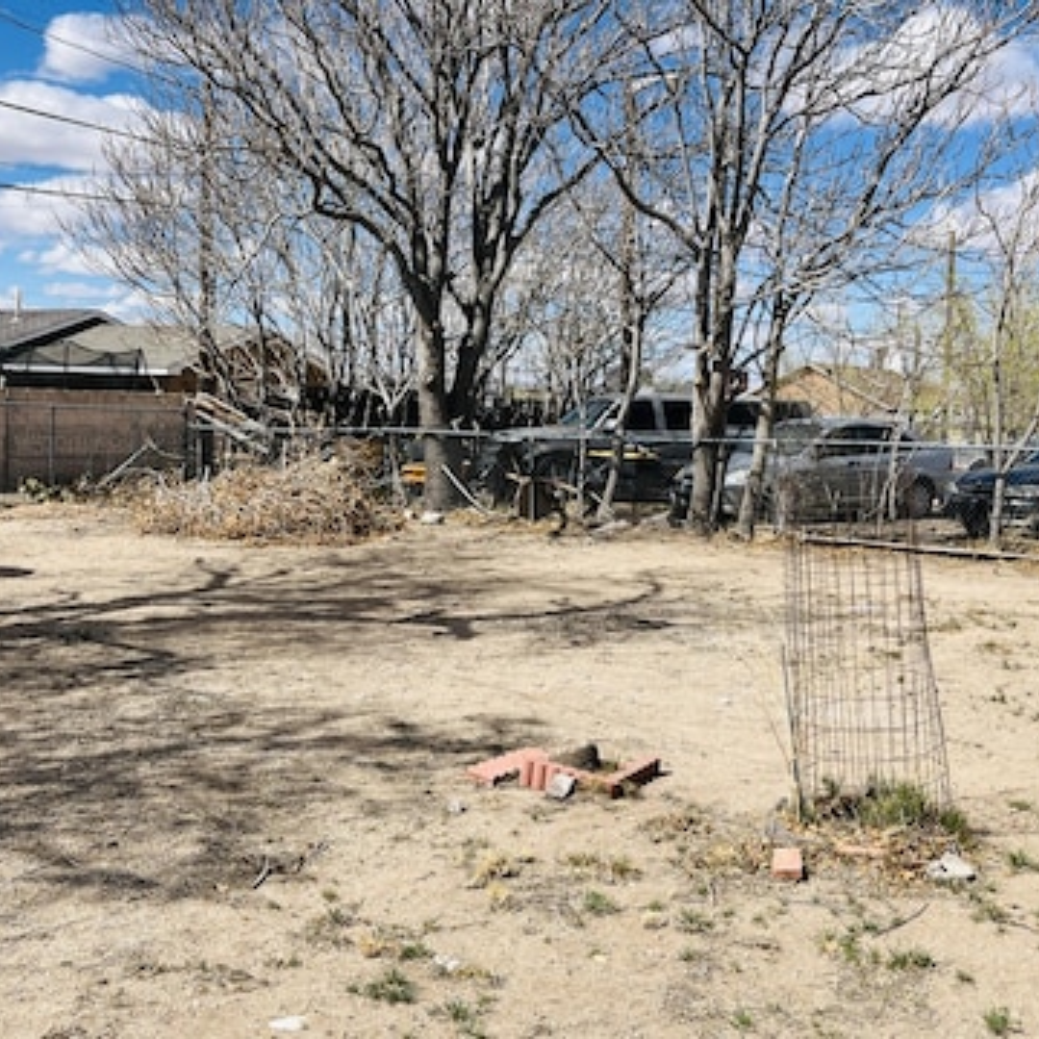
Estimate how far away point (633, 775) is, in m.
5.930
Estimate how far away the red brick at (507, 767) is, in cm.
600.8
